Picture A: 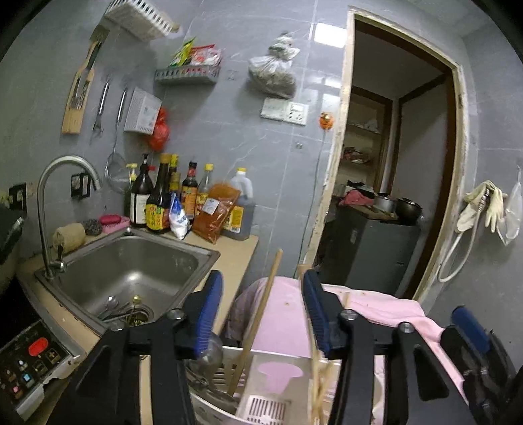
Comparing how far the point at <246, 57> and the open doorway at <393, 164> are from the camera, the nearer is the point at <246, 57>.
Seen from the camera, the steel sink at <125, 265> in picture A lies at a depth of 21.9 in.
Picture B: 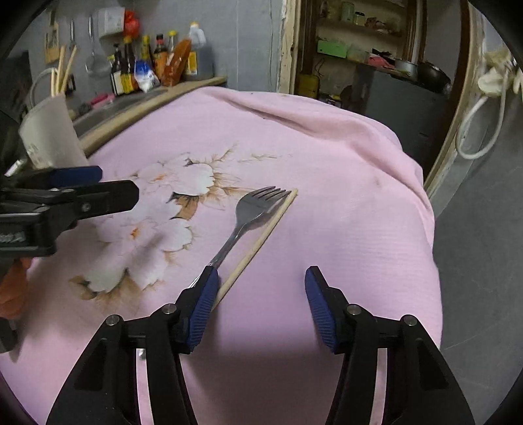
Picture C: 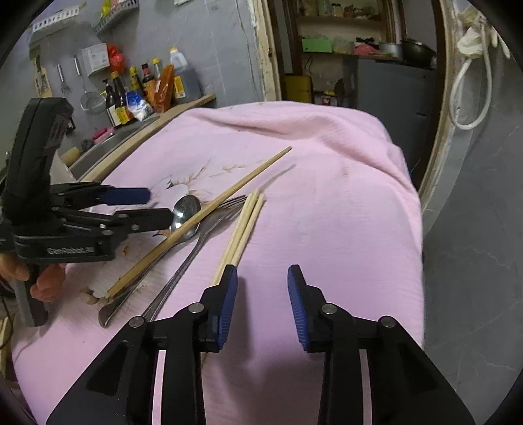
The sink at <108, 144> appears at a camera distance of 25.5 in.
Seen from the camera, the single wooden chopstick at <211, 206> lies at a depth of 7.0 in.
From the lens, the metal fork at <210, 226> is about 7.0 in away.
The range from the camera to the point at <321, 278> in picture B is 4.1 in.
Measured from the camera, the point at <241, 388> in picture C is 3.3 in away.
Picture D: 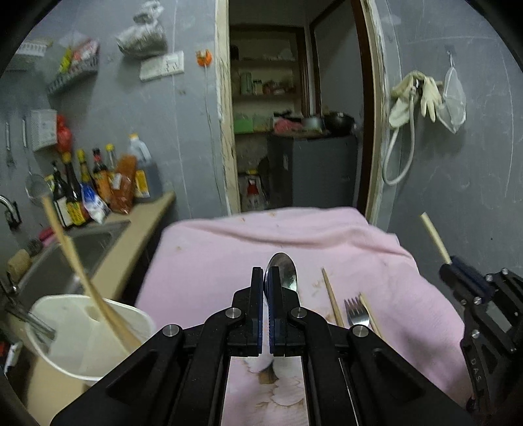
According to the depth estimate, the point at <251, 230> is 15.8 in from the camera.
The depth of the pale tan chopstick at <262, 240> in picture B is 5.7 in.
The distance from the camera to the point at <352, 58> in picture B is 46.6 in.
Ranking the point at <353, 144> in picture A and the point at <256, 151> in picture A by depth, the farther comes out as the point at <353, 144> in picture A.
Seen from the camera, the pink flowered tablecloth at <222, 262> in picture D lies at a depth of 13.4 in.
